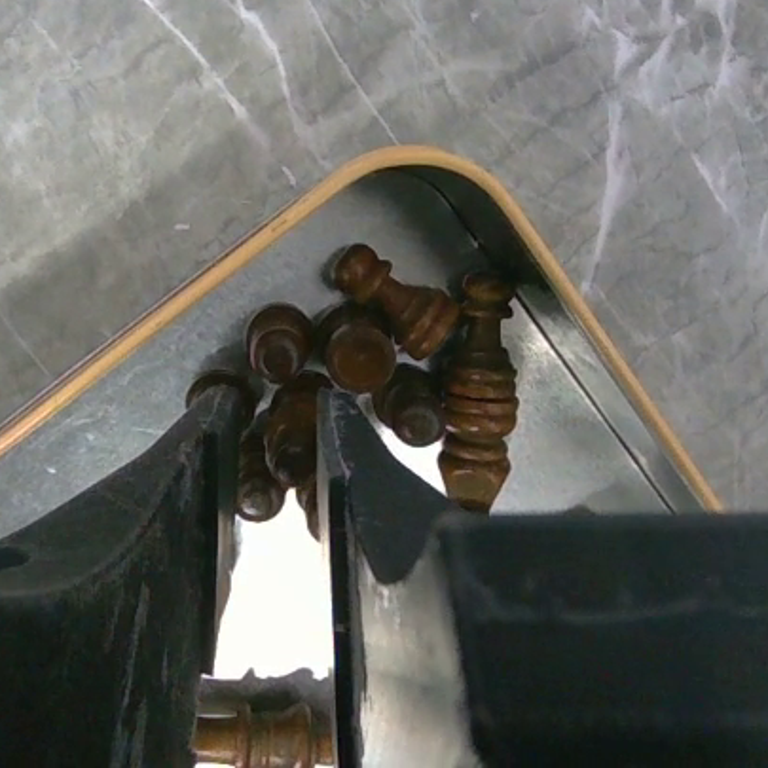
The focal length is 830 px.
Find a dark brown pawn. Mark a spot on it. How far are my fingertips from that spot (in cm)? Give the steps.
Where the fingertips would meet: at (276, 412), depth ≈ 14.9 cm
Dark brown pawn: at (420, 308), depth ≈ 17.6 cm
Ahead = object depth - fingertip depth = 17.6 - 14.9 = 2.7 cm
Right of the fingertips ≈ 2.9 cm
Down from the fingertips ≈ -1.9 cm
Total distance = √(ahead² + right² + down²) = √(2.7² + 2.9² + (-1.9)²) = 4.4 cm
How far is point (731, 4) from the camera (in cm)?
18.8
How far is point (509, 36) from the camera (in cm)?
18.8
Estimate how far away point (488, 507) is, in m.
0.182
